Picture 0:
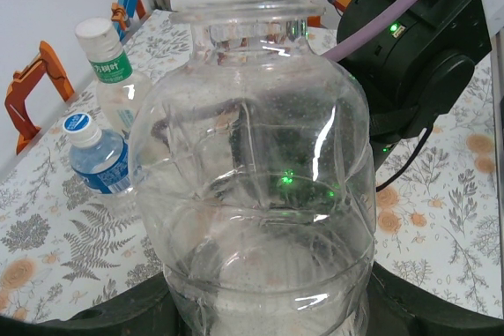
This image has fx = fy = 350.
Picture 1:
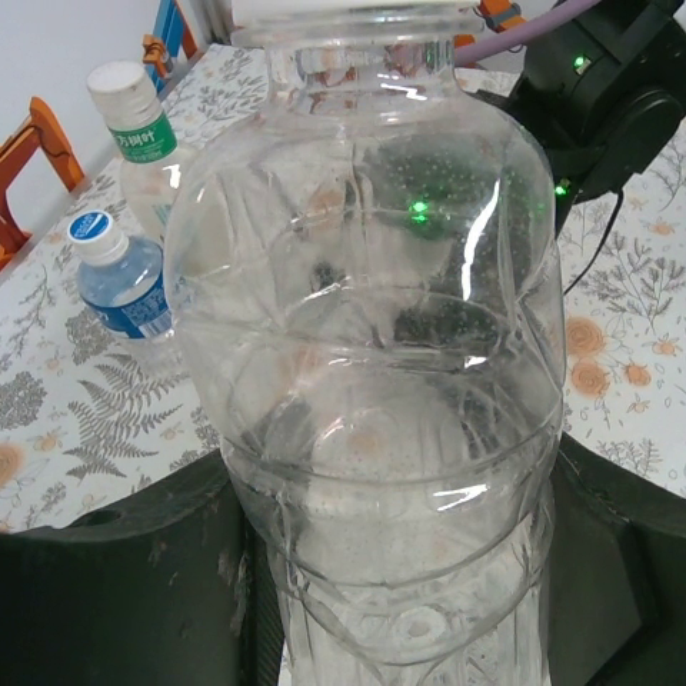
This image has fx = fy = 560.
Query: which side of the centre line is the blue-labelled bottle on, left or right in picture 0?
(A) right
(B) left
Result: B
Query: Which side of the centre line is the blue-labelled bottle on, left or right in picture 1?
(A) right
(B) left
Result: B
